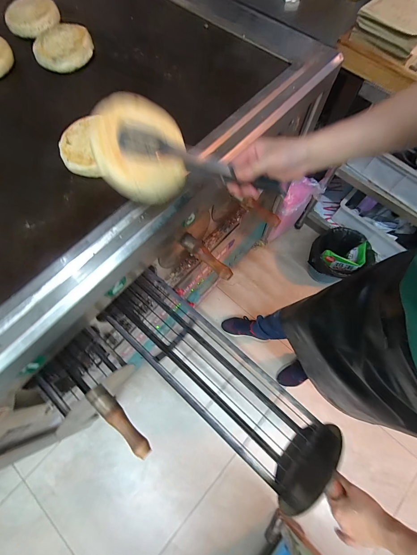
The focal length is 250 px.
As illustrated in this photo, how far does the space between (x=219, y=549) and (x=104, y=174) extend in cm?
137.6

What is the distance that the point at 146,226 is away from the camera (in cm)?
41.2

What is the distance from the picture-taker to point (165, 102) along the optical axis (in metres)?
0.56

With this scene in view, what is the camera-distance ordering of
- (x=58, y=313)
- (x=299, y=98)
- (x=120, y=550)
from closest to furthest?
1. (x=58, y=313)
2. (x=299, y=98)
3. (x=120, y=550)

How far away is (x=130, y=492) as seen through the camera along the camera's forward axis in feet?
3.51

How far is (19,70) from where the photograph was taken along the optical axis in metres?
0.56

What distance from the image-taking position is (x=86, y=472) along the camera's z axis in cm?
108.8

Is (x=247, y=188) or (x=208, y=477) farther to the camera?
(x=208, y=477)

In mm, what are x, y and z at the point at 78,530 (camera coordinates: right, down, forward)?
(-536, 1039, 1022)

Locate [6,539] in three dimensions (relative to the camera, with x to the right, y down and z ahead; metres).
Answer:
(-0.826, 1.071, 1.016)

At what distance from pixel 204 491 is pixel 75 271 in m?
1.10

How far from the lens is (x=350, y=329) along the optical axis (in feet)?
1.88

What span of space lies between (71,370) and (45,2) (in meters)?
0.89

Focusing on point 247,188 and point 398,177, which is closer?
point 247,188

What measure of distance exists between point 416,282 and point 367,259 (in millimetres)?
946

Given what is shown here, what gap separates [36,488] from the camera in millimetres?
1095

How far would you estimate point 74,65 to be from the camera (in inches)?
21.65

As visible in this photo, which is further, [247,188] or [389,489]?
[389,489]

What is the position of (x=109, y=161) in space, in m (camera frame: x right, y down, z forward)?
(-0.118, -0.138, 0.297)

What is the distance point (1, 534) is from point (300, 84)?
1854 mm

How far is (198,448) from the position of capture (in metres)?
1.14

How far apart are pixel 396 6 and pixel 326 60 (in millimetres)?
303

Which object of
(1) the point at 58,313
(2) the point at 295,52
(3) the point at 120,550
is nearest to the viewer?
(1) the point at 58,313
